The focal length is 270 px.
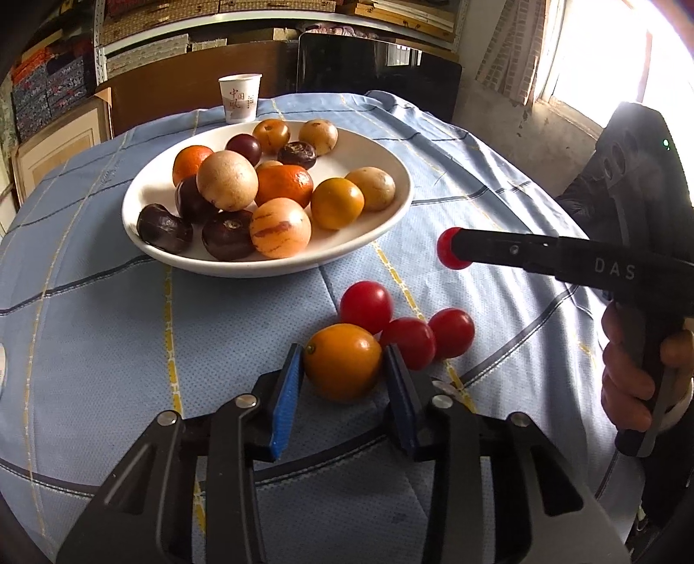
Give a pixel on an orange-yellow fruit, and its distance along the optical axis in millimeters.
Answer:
(342,362), 108 millimeters

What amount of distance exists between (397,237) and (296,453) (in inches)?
6.90

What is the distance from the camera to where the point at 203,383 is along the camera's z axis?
0.405 feet

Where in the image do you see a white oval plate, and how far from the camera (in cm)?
(382, 226), 15.8 cm

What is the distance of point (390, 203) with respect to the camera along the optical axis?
0.664 ft

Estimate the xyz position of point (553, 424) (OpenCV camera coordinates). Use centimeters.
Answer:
(14.5, 9.5, 12.2)

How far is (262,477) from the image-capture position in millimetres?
99

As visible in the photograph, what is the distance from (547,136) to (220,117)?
1.465m

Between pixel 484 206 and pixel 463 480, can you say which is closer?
pixel 463 480

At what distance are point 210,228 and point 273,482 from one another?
5.88 inches

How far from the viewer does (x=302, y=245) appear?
0.159 m

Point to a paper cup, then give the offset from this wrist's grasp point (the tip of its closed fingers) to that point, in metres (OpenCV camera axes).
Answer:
(240, 98), offset (-0.163, -0.332, 0.193)

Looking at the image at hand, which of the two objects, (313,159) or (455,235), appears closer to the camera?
(455,235)

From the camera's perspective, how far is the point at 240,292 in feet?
0.532

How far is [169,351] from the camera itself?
0.426 ft

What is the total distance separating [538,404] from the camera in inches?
5.27

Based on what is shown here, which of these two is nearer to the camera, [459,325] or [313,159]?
[459,325]

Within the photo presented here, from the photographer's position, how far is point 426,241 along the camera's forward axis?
0.219 metres

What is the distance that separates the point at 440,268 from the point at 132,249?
0.838 ft

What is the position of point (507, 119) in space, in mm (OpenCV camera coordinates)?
(917, -925, 1064)
